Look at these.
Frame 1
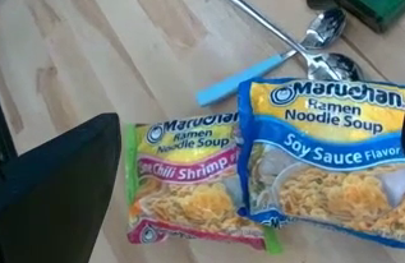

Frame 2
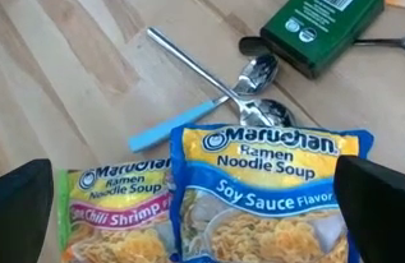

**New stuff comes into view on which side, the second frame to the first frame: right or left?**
left

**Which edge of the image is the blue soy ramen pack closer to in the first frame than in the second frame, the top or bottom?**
top

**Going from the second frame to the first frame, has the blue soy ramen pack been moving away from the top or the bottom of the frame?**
the bottom

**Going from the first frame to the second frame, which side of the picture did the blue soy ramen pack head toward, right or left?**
left

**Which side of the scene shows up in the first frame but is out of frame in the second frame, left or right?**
left

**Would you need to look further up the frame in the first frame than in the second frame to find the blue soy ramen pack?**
yes

